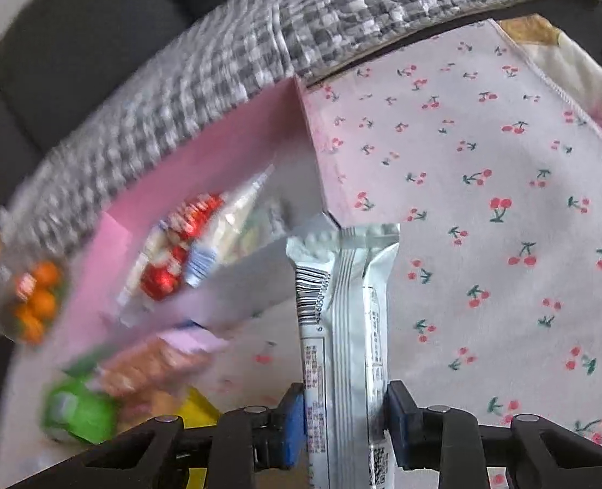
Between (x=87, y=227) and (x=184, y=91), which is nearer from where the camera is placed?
(x=184, y=91)

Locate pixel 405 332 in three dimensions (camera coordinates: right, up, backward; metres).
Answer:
(0.050, -0.042, -0.186)

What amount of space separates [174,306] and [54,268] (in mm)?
344

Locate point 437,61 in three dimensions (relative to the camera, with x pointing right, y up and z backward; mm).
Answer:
(111, 160, -310)

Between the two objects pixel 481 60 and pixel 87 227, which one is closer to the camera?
pixel 481 60

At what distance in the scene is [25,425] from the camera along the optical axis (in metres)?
0.377

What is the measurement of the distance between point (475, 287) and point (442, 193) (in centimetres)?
6.9

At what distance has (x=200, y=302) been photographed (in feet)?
0.763

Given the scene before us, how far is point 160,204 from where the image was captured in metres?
0.408

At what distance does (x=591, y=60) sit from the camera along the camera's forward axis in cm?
21.7

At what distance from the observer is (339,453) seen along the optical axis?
0.107 metres

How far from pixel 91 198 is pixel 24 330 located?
19.1 centimetres

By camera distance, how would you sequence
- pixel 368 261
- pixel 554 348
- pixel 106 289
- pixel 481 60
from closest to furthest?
pixel 368 261 < pixel 554 348 < pixel 481 60 < pixel 106 289

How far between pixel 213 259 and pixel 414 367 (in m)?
0.149

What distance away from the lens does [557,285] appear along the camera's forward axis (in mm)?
156

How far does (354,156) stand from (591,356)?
0.690ft

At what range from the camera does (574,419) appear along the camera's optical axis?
0.393ft

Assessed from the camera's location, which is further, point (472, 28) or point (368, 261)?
point (472, 28)

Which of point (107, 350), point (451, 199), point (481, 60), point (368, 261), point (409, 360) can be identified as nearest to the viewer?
point (368, 261)

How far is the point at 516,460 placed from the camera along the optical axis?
6.8 centimetres

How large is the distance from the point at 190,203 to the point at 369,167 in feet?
0.472

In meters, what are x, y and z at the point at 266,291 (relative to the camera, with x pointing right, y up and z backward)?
(-0.020, -0.027, -0.234)

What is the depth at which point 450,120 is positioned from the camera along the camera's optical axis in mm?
259
